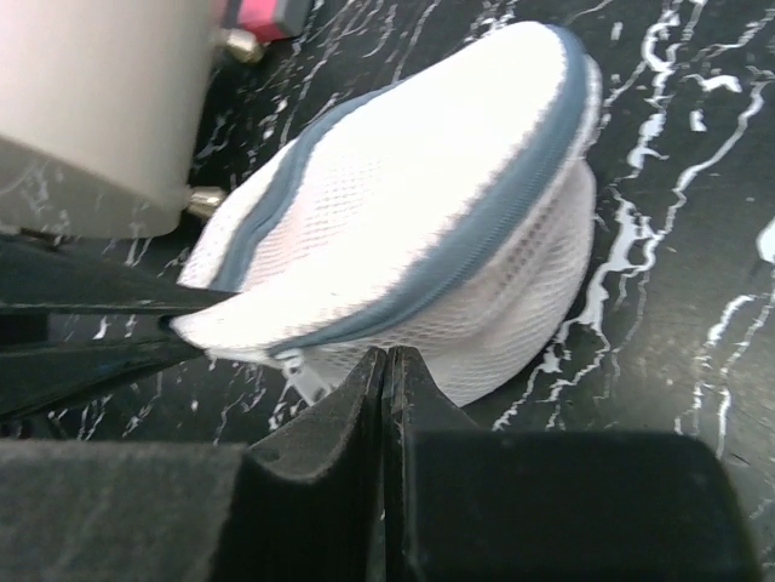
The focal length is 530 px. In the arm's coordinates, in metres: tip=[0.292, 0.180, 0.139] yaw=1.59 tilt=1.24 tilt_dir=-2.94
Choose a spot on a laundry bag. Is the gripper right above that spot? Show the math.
Laundry bag: at (402, 237)
Going straight down, the gripper lands at: (387, 356)
Gap right in the image ≈ 0.017 m
Gap up in the image ≈ 0.024 m
Image right, in the arm's axes = (cos(yaw), sin(yaw)) = (cos(1.59), sin(1.59)) = (-0.019, 1.000)
Image up, in the arm's axes = (-sin(yaw), cos(yaw)) = (-1.000, -0.019)
Move = gap right × image right + gap up × image up = 0.017 × (-0.019, 1.000) + 0.024 × (-1.000, -0.019) = (-0.024, 0.017) m
Goal = tip + move = (0.292, 0.180) + (-0.024, 0.017) = (0.268, 0.197) m
Distance to move = √((-0.024)² + 0.017²) = 0.029 m
Lined up (within 0.02 m)? 0.029 ≥ 0.02, so no
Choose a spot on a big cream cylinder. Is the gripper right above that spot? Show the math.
Big cream cylinder: at (53, 85)
Going straight down, the gripper lands at: (387, 356)
Gap right in the image ≈ -0.167 m
Gap up in the image ≈ 0.141 m
Image right, in the arm's axes = (cos(yaw), sin(yaw)) = (cos(1.59), sin(1.59)) = (-0.019, 1.000)
Image up, in the arm's axes = (-sin(yaw), cos(yaw)) = (-1.000, -0.019)
Move = gap right × image right + gap up × image up = -0.167 × (-0.019, 1.000) + 0.141 × (-1.000, -0.019) = (-0.138, -0.170) m
Goal = tip + move = (0.292, 0.180) + (-0.138, -0.170) = (0.154, 0.010) m
Distance to move = √((-0.138)² + (-0.170)²) = 0.219 m
Lined up (within 0.02 m)? 0.219 ≥ 0.02, so no
